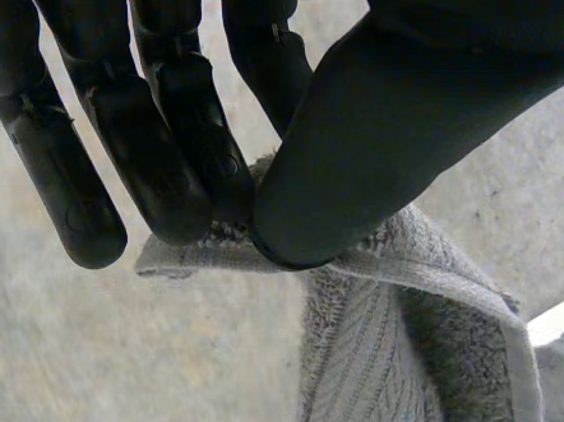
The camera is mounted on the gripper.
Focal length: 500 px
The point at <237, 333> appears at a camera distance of 58.8 cm.
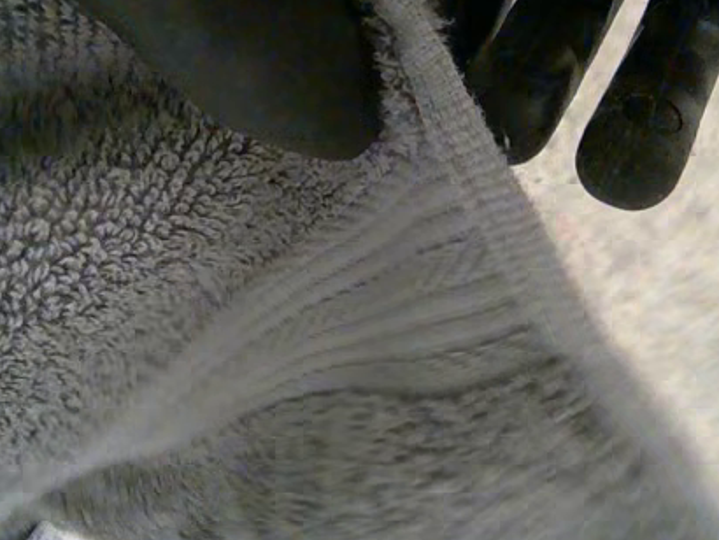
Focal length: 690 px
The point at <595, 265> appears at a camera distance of 57.5 cm.
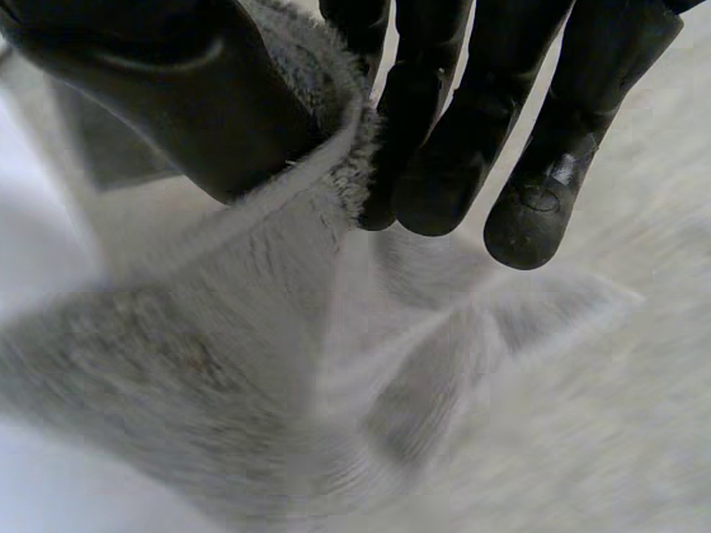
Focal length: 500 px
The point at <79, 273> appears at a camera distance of 62.1 cm.
